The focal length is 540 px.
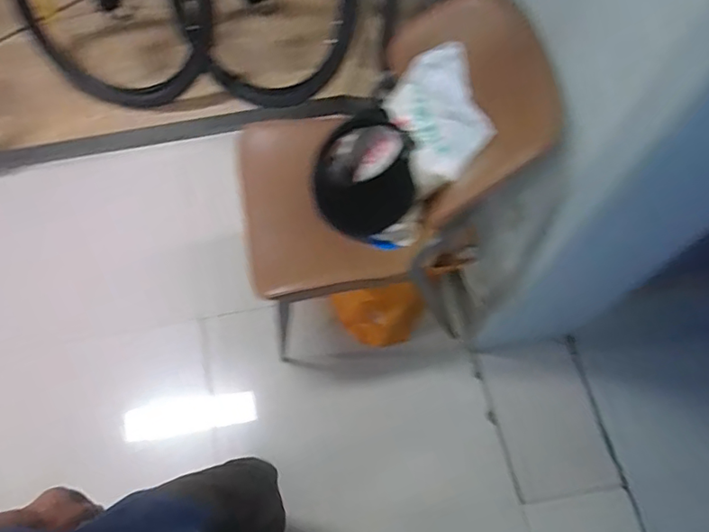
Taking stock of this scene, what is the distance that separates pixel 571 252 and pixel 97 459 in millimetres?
1303

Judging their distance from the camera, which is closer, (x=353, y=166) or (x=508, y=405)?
(x=353, y=166)

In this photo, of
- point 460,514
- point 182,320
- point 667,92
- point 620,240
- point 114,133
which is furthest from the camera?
point 114,133

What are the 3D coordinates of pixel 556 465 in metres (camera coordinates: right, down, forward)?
(0.515, 0.522, 1.424)

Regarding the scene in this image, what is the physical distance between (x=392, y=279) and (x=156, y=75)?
1.101 m

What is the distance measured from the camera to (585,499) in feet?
4.561

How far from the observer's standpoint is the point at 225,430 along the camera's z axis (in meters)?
1.445

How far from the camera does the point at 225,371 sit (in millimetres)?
1508

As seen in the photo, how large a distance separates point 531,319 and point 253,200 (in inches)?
29.75

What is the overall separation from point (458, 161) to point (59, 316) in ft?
4.005

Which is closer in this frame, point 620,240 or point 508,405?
point 620,240

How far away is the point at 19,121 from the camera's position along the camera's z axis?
65.93 inches

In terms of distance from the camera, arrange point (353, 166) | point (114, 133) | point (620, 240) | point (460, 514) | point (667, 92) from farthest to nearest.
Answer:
point (114, 133), point (460, 514), point (353, 166), point (620, 240), point (667, 92)

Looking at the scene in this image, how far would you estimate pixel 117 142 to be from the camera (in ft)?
5.793

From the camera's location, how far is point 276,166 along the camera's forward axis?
1294 millimetres

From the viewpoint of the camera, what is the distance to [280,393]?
58.27 inches

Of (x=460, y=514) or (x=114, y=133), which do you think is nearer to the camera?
(x=460, y=514)

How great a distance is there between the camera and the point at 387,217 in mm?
1191

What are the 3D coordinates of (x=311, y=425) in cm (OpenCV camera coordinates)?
(-12.3, 44.1, 145.3)

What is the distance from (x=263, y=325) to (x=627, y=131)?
1003 mm

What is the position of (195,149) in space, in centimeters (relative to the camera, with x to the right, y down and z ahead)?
(-54.1, -38.5, 181.0)

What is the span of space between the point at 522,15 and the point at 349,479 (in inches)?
43.35

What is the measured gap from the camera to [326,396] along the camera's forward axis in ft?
4.860
